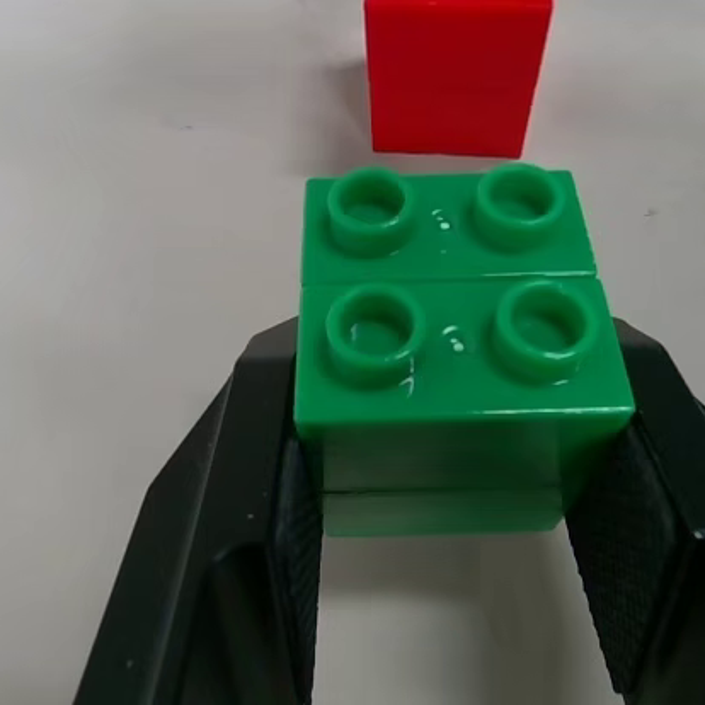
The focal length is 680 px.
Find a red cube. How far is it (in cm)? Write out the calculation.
Pixel: (460, 16)
Edge pixels: (365, 22), (549, 22)
Apparent span = 549 − 365 = 184 px
Real span ≈ 3.1 cm
Distance = focal length × real span / apparent span = 680 × 3.1 / 184 = 11.5 cm
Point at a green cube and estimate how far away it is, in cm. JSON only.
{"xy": [457, 349], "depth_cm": 7.0}
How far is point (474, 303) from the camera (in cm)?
7.3
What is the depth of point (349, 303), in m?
0.070
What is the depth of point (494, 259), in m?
0.076
